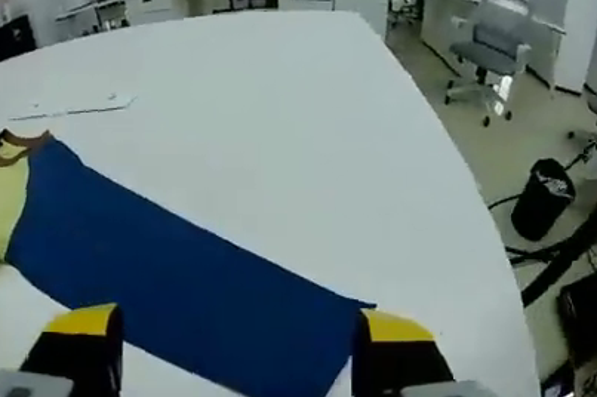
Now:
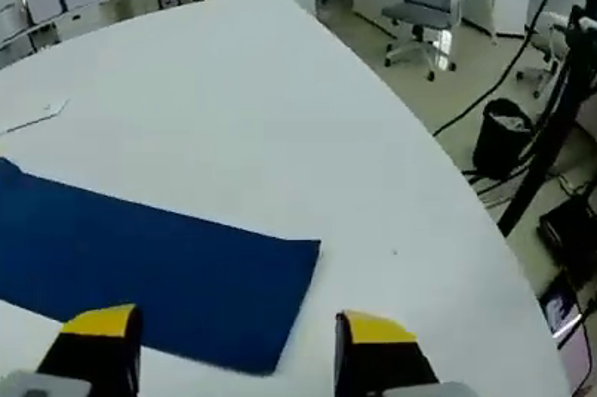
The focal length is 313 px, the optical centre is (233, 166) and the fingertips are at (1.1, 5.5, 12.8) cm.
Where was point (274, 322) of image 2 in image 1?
[312, 370]
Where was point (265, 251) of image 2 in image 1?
[309, 298]
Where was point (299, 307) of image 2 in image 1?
[342, 367]
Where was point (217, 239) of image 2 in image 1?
[262, 276]
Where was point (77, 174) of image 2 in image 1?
[136, 178]
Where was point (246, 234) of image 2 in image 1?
[291, 277]
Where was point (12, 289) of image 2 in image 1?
[55, 285]
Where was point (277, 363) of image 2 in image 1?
out of view
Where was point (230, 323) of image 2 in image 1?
[264, 362]
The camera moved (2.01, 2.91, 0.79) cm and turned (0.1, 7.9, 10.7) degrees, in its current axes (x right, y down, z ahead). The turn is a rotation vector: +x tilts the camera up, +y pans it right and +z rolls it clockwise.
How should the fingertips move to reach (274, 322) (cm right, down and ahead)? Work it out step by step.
Same point in image 1: (312, 370)
Lens distortion: too large to triangulate
Depth by eye: about 16.0 cm
Right of the camera: about 2.4 cm
Down from the camera: about 8.8 cm
From the fingertips = (right, down, depth) - fingertips = (2.4, 8.8, 16.0) - (1.1, 5.5, 12.8) = (1.3, 3.3, 3.2) cm
Would closing now pinch that exact spot? no
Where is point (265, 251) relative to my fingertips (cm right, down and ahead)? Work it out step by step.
Same point in image 1: (309, 298)
Lens distortion: too large to triangulate
Depth by eye: about 19.8 cm
Right of the camera = (x - centre x) * depth / focal length = (265 - 233) * 19.8 / 313 = 2.0 cm
Down from the camera = (y - centre y) * depth / focal length = (251 - 166) * 19.8 / 313 = 5.4 cm
From the fingertips = (right, down, depth) - fingertips = (2.0, 5.4, 19.8) - (1.1, 5.5, 12.8) = (0.9, -0.1, 7.0) cm
Would closing now pinch that exact spot? no
